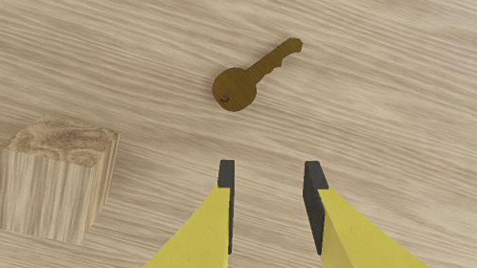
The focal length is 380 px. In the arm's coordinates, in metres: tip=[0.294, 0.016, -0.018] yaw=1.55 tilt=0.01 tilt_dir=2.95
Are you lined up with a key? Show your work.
Key: pixel (248, 78)
Where the gripper would land: (263, 132)
Error right in the image ≈ -0.008 m
Error up in the image ≈ 0.027 m
Image right, in the arm's axes = (cos(yaw), sin(yaw)) = (cos(1.55), sin(1.55)) = (0.021, 1.000)
Image up, in the arm's axes = (-sin(yaw), cos(yaw)) = (-1.000, 0.021)
Move = error right * image right + error up * image up = -0.008 * (0.021, 1.000) + 0.027 * (-1.000, 0.021) = (-0.027, -0.007) m
New position = tip + move = (0.294, 0.016) + (-0.027, -0.007) = (0.267, 0.009) m
Distance to move = sqrt((-0.027)^2 + (-0.007)^2) = 0.028 m
Lined up (within 0.02 m)? 0.028 >= 0.02, so no
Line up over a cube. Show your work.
Cube: pixel (54, 178)
Where the gripper would land: (263, 132)
Error right in the image ≈ -0.080 m
Error up in the image ≈ -0.005 m
Image right, in the arm's axes = (cos(yaw), sin(yaw)) = (cos(1.55), sin(1.55)) = (0.021, 1.000)
Image up, in the arm's axes = (-sin(yaw), cos(yaw)) = (-1.000, 0.021)
Move = error right * image right + error up * image up = -0.080 * (0.021, 1.000) + (-0.005) * (-1.000, 0.021) = (0.003, -0.080) m
New position = tip + move = (0.294, 0.016) + (0.003, -0.080) = (0.297, -0.064) m
Distance to move = sqrt(0.003^2 + (-0.080)^2) = 0.080 m
Lined up already (within 0.02 m)? 0.080 >= 0.02, so no
